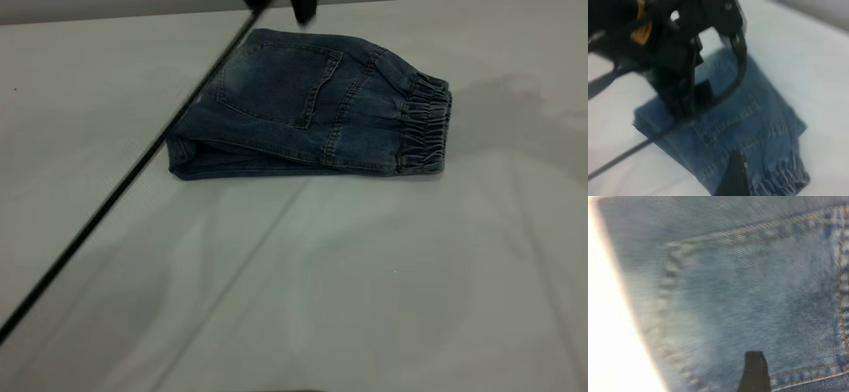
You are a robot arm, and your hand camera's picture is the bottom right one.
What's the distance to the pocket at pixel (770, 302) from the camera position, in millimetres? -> 213 mm
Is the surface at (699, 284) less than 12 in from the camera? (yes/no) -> yes
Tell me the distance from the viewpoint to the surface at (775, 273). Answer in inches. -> 8.2 in
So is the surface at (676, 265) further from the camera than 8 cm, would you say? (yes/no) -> yes
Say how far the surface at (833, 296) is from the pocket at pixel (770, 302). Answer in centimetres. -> 4.1 cm
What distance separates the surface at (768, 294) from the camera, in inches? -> 8.3 in
